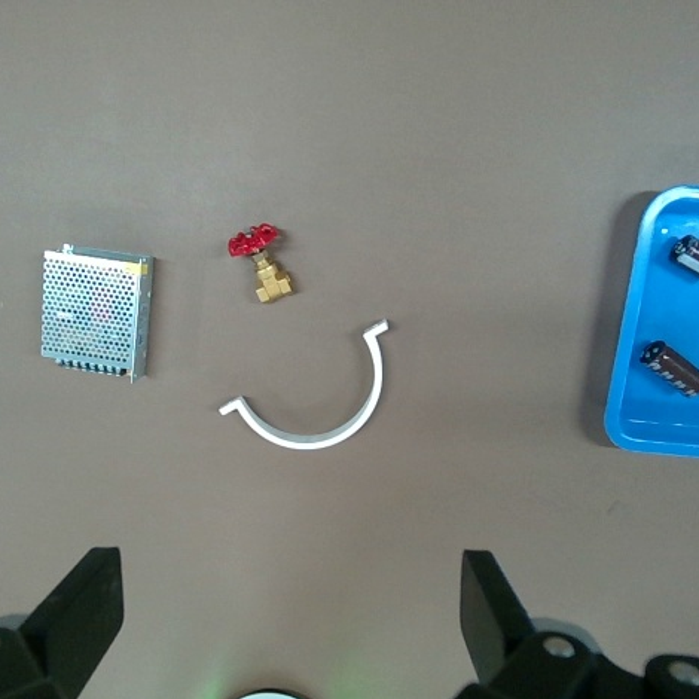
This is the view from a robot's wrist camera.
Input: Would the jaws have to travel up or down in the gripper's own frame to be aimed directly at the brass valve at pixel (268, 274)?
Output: Up
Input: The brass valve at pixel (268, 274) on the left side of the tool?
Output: Yep
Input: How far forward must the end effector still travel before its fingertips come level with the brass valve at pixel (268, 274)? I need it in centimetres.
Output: 42.3 cm
